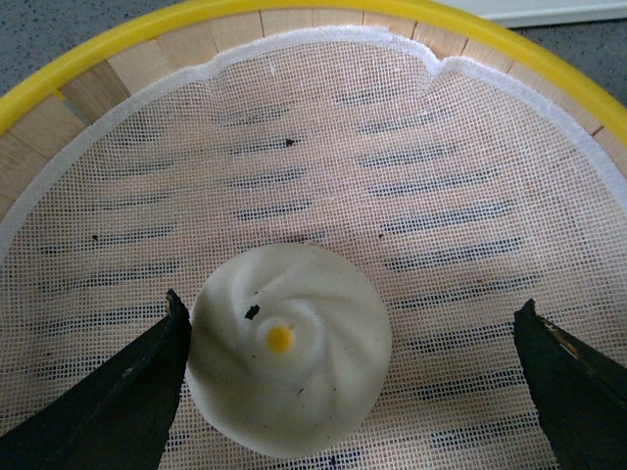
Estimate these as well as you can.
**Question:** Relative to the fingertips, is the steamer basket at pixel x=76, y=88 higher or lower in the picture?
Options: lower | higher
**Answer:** higher

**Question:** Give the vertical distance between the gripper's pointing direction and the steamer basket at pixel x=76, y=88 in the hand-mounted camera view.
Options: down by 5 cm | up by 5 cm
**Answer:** up by 5 cm

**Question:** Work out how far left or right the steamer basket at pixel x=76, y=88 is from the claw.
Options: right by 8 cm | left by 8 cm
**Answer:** left by 8 cm

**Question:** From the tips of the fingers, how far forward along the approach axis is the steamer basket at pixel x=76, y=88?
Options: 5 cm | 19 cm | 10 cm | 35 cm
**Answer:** 5 cm

